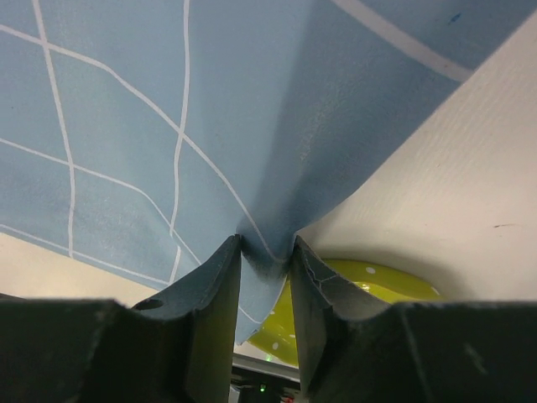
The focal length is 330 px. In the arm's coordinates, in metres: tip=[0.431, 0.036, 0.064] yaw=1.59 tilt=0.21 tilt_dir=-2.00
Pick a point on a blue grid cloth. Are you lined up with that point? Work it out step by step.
Blue grid cloth: pixel (169, 126)
Spot straight below the gripper: (272, 206)
Offset right in the image ≈ -0.058 m
Offset up in the image ≈ 0.026 m
Image right, in the arm's axes = (cos(yaw), sin(yaw)) = (cos(1.59), sin(1.59)) = (-0.019, 1.000)
Image up, in the arm's axes = (-sin(yaw), cos(yaw)) = (-1.000, -0.019)
Move = offset right × image right + offset up × image up = -0.058 × (-0.019, 1.000) + 0.026 × (-1.000, -0.019) = (-0.025, -0.058) m
New position = tip + move = (0.431, 0.036) + (-0.025, -0.058) = (0.406, -0.022) m
Distance to move = √((-0.025)² + (-0.058)²) = 0.063 m
Lined up (within 0.02 m)? 0.063 ≥ 0.02, so no
